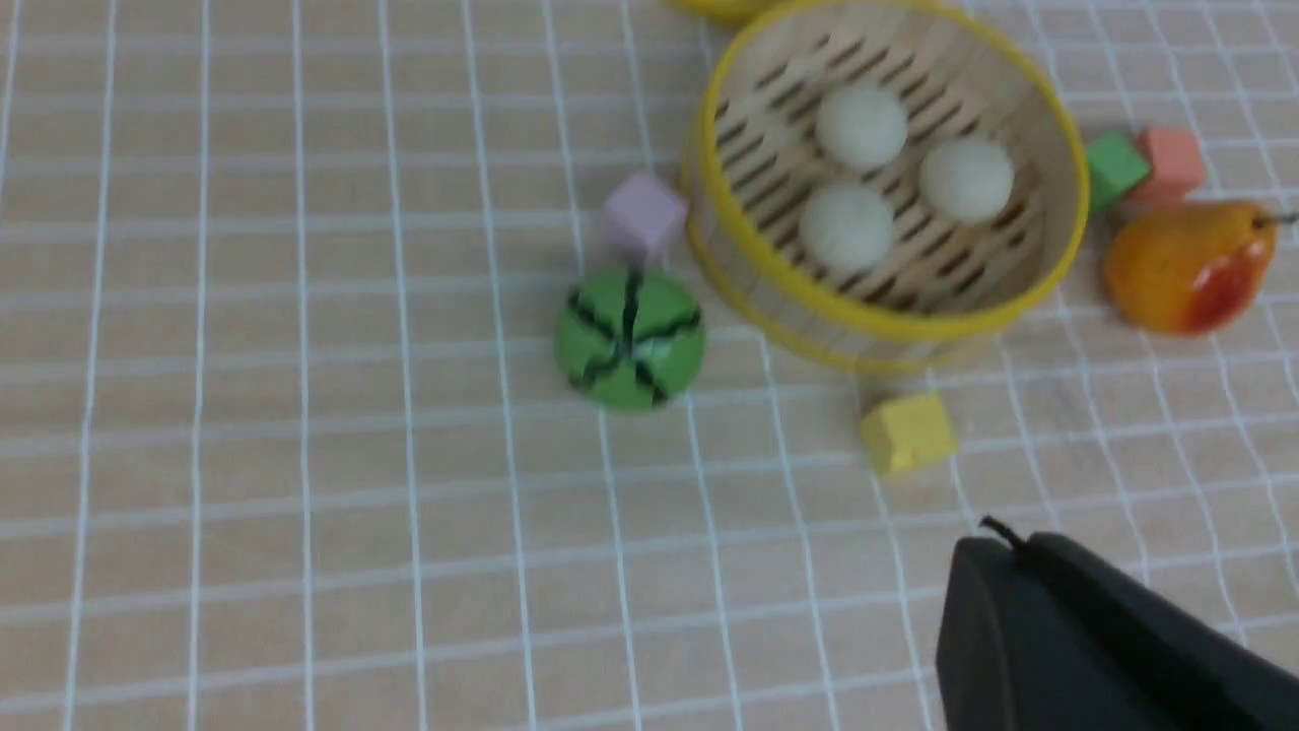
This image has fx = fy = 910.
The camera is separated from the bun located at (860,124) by 53.3cm.
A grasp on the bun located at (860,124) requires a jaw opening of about 5.1cm.
